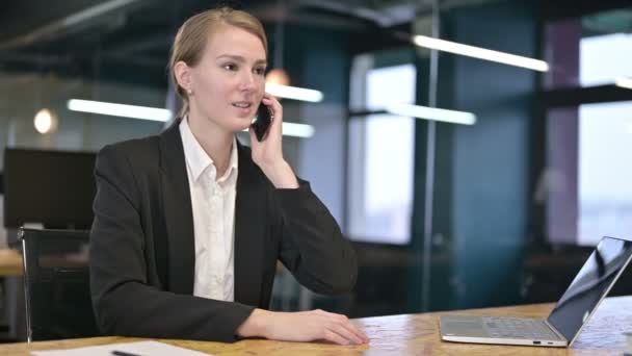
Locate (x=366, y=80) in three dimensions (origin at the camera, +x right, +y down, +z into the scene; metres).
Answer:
(0.34, -0.65, 5.89)

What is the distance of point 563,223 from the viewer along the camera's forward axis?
4.92m

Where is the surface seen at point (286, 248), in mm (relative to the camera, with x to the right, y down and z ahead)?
(-73, 174, 2170)

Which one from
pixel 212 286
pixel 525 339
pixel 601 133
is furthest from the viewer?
pixel 601 133

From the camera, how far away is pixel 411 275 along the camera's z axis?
223 inches

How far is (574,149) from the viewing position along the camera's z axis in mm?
4902

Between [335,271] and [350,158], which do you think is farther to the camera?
[350,158]

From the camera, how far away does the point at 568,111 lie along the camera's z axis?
493 cm

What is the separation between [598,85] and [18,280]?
322 cm

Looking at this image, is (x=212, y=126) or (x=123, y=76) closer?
(x=212, y=126)

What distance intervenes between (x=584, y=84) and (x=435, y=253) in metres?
1.43

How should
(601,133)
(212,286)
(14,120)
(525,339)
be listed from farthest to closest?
1. (14,120)
2. (601,133)
3. (212,286)
4. (525,339)

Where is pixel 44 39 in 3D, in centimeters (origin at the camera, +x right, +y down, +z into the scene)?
(-187, -96, 604)

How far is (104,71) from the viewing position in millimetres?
6156

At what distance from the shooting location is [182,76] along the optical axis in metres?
2.24

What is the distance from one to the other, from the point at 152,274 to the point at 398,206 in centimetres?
387

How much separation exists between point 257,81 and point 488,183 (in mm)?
3465

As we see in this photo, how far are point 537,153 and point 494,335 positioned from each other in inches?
139

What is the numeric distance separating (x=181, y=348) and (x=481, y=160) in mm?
4122

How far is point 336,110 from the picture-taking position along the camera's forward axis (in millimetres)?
6012

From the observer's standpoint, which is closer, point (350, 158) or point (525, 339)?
point (525, 339)

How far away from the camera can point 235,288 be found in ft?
6.72

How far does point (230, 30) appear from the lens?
2.16 m
